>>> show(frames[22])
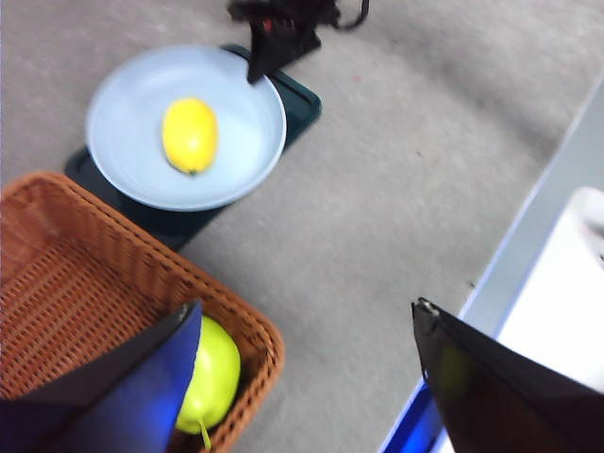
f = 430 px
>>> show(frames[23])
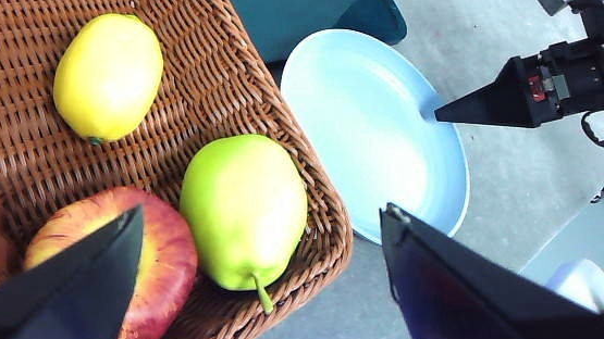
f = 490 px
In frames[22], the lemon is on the left.
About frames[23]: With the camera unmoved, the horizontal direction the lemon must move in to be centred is right.
